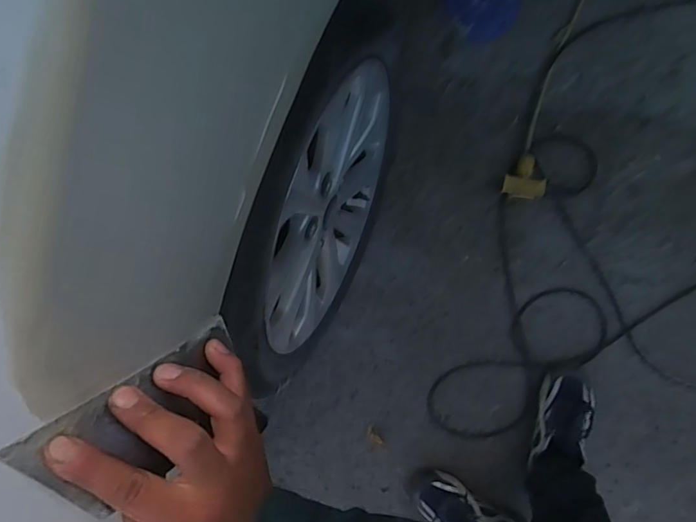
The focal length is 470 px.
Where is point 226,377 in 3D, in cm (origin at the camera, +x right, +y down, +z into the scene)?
(-8.3, 8.1, 33.4)

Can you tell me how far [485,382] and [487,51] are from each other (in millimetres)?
685

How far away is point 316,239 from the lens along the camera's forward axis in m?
0.70

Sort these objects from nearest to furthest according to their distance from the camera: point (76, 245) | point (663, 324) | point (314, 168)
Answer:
point (76, 245), point (314, 168), point (663, 324)

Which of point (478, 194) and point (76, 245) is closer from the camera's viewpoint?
point (76, 245)

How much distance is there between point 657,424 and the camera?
92.0 centimetres

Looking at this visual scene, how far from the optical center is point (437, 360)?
1.01 m

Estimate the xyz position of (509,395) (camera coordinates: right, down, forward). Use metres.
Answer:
(0.348, 0.288, 0.977)

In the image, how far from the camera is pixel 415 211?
1.00m

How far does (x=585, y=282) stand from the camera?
3.090ft

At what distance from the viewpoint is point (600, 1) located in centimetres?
88.3

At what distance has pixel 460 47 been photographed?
37.64 inches

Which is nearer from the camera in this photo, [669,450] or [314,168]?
[314,168]

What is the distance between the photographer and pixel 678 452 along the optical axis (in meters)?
0.93

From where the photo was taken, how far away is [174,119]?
26.4 centimetres

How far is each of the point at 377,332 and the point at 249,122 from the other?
2.552 ft

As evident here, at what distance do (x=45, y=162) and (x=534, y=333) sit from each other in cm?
93.2

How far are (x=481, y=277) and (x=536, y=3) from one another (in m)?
0.54

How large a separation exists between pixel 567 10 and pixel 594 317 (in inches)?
23.80

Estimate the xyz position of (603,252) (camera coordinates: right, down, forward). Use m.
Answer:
(0.529, -0.018, 0.936)

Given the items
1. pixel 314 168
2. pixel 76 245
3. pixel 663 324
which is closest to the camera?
pixel 76 245

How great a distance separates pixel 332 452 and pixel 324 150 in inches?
28.09

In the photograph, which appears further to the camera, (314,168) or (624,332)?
(624,332)
